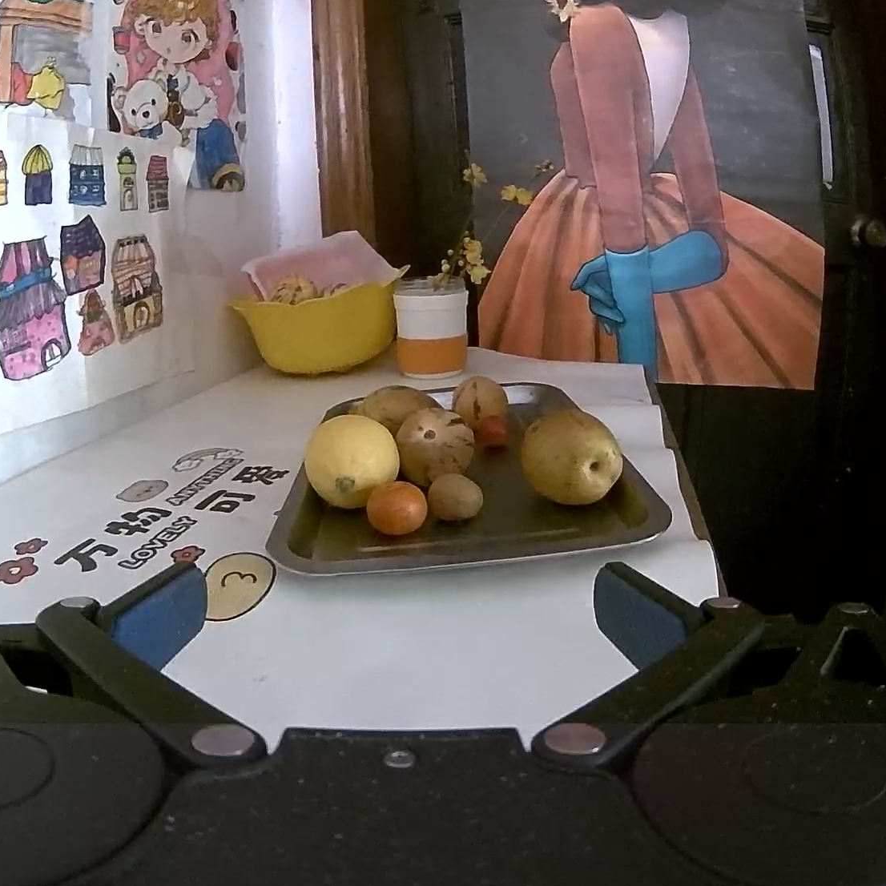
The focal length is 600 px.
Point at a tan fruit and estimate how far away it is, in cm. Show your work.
Location: (573, 462)
Opposite edges: (521, 457), (622, 457)
Span in the image = 622 - 521 = 101 px
Physical span ~ 5.6 cm
Distance = focal length * physical span / span in the image = 600 * 5.6 / 101 = 33.3 cm
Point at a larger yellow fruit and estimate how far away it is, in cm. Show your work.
Location: (351, 454)
Opposite edges: (315, 490), (385, 427)
Span in the image = sqrt((385 - 315)**2 + (490 - 427)**2) = 94 px
Physical span ~ 5.4 cm
Distance = focal length * physical span / span in the image = 600 * 5.4 / 94 = 34.5 cm
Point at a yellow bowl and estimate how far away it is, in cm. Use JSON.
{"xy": [324, 336], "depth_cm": 64.8}
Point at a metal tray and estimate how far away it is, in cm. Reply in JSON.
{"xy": [315, 537], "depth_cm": 32.0}
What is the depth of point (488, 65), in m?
0.85
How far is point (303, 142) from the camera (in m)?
0.77
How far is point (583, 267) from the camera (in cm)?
91.2
